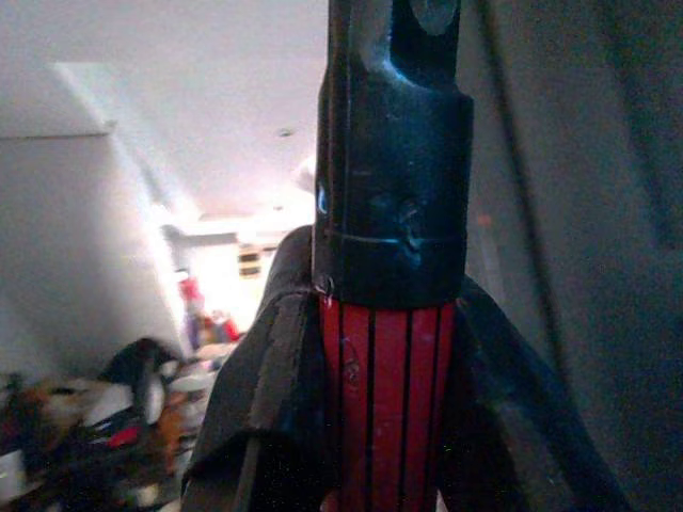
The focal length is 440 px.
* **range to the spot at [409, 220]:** 6 centimetres
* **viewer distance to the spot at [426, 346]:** 6 centimetres
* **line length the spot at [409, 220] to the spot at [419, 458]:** 4 centimetres
